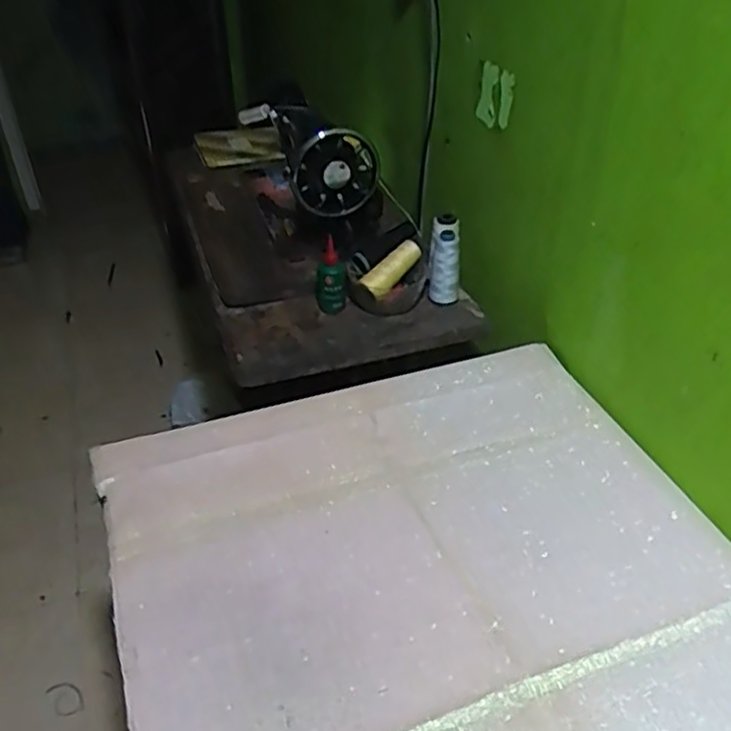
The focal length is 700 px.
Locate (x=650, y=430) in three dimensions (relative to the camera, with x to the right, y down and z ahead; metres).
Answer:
(0.329, 0.075, 0.805)

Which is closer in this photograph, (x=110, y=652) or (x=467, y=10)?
(x=467, y=10)

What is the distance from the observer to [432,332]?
1065mm

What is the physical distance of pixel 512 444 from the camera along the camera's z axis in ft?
2.765

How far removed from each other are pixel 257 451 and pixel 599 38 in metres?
0.618

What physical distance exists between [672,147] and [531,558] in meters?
0.443

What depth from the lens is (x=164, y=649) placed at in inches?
24.89

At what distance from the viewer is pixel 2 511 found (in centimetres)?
179.1

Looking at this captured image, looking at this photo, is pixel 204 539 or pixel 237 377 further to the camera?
pixel 237 377

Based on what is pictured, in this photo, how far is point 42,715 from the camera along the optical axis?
1.353m

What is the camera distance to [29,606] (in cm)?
152.5

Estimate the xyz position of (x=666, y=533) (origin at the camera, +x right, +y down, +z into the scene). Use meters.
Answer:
(0.318, 0.178, 0.737)

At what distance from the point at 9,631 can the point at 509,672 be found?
50.35 inches

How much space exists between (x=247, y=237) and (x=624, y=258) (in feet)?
2.149

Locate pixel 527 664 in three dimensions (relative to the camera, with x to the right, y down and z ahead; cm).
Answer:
(14.4, 26.7, 62.3)

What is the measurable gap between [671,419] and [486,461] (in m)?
0.208

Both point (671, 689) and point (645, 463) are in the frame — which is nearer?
point (671, 689)

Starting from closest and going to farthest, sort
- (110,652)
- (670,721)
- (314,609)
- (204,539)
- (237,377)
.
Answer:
(670,721) < (314,609) < (204,539) < (237,377) < (110,652)

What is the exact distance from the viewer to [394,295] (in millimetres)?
1072

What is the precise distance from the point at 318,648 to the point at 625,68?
0.679 meters

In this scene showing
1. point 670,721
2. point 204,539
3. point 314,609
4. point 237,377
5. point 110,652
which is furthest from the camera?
point 110,652

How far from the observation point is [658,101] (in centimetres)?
72.1

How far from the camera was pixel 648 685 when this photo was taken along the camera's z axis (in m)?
0.606
